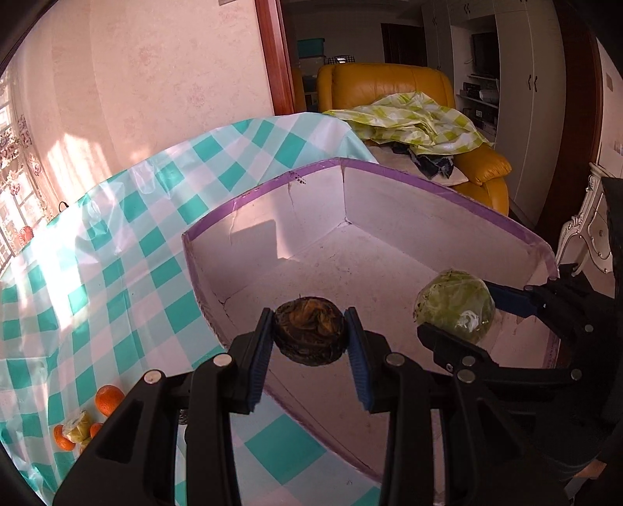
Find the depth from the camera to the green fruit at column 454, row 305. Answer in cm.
Roughly 12.8 cm from the viewpoint.
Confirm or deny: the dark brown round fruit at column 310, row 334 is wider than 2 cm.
yes
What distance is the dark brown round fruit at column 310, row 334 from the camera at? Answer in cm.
Maybe 10.3 cm.
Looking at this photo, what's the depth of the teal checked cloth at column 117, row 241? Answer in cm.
Around 40.9 cm.
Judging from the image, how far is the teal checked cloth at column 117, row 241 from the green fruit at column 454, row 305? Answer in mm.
roughly 596 mm
